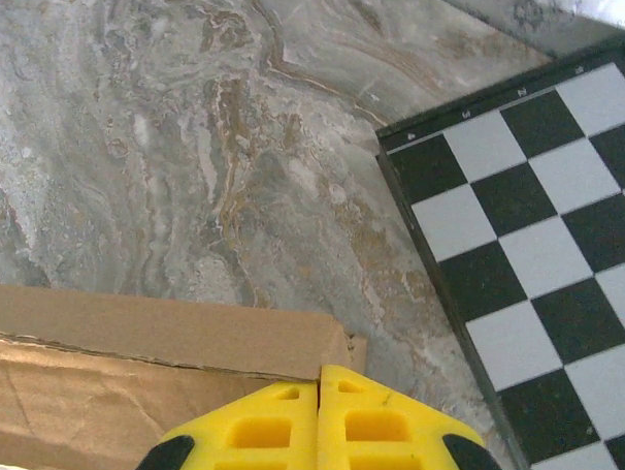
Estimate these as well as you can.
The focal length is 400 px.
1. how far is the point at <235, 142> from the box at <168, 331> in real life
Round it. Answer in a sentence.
That's roughly 25 centimeters.
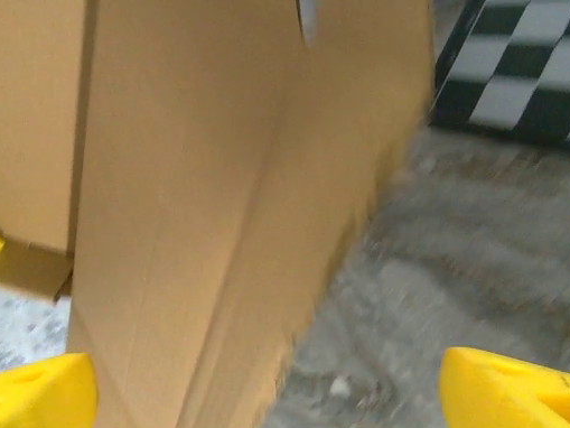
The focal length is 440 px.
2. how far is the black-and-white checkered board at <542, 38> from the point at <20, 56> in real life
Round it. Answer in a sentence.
That's roughly 41 centimeters.
